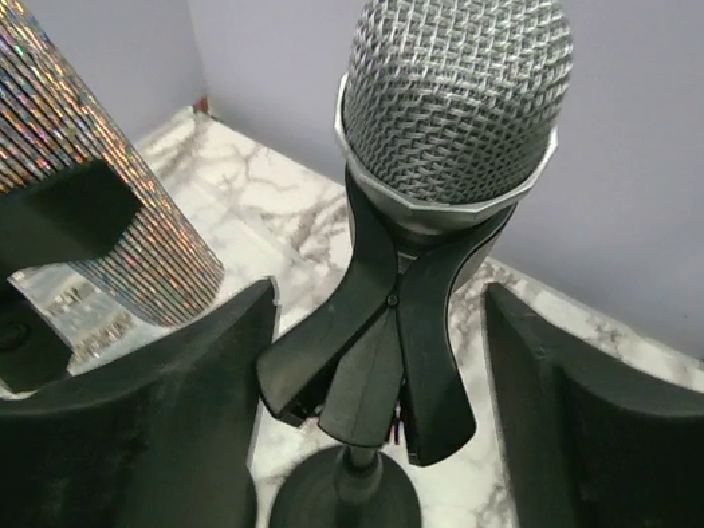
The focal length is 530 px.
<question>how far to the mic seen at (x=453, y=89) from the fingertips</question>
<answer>7.7 centimetres.</answer>
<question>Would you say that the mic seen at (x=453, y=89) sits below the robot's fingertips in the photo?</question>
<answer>No.</answer>
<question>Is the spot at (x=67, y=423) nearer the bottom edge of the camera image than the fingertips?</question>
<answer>Yes.</answer>
